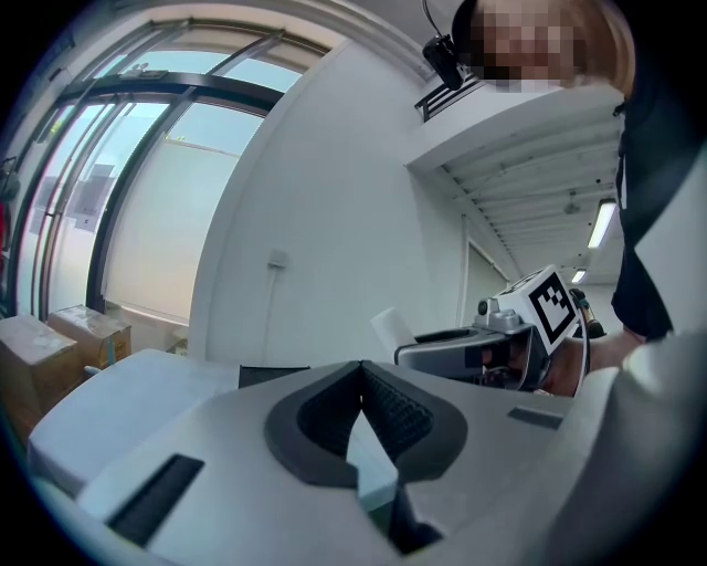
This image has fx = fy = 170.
Depth to the spot at <358, 284>, please. Use centimetres. Reply in plain English.
Roughly 107.4 centimeters.
How far back from the lens is the spot at <280, 144>? Use centimetres. Reply in plain English.
80.2 centimeters from the camera.
Which has the lower depth value, the spot at <318, 156> or the spot at <391, 200>? Reply in plain English.
It's the spot at <318, 156>.
Please report the distance between the lens and the spot at <419, 314>. Use centimetres. Reply in plain English.
It's about 138.2 centimeters away.
Find the distance between the spot at <280, 144> and the spot at <358, 284>. Use centimetres. Reply in plain English.
Just about 102.8 centimeters.
Next: the spot at <318, 198> or the spot at <440, 253>, which is closer to the camera? Reply in plain English.
It's the spot at <318, 198>.
